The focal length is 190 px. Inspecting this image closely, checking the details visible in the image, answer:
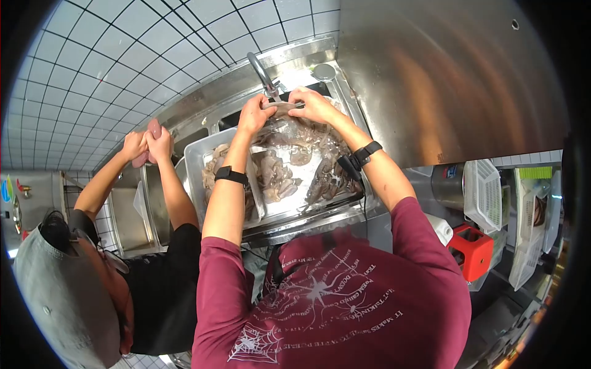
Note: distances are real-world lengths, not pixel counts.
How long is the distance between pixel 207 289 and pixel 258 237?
1.299 ft

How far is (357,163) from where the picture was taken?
16.08 inches

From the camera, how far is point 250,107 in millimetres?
412

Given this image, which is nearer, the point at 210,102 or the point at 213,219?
the point at 213,219

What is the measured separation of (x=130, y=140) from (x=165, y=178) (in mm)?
186

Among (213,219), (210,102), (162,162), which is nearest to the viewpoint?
(213,219)

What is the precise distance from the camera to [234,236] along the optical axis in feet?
1.106

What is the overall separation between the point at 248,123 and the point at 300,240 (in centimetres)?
34.7

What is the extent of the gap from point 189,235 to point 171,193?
158 mm

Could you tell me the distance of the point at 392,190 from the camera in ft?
1.140

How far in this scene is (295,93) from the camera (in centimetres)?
42.9

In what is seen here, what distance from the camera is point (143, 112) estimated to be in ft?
1.923

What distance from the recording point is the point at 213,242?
0.989 ft

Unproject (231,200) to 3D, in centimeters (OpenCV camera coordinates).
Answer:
(-10.7, 3.9, 35.2)

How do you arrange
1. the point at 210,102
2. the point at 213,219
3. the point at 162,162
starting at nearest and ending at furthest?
the point at 213,219
the point at 162,162
the point at 210,102

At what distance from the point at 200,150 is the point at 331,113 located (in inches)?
20.61

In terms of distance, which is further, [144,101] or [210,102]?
[210,102]

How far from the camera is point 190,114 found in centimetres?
67.6

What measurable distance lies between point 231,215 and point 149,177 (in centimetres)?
75.4

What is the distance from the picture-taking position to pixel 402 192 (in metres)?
0.336

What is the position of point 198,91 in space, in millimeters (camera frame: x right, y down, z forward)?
(-337, -339, 612)

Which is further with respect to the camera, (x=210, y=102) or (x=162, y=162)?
(x=210, y=102)

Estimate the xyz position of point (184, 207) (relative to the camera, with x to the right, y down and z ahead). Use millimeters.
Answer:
(-311, 84, 514)
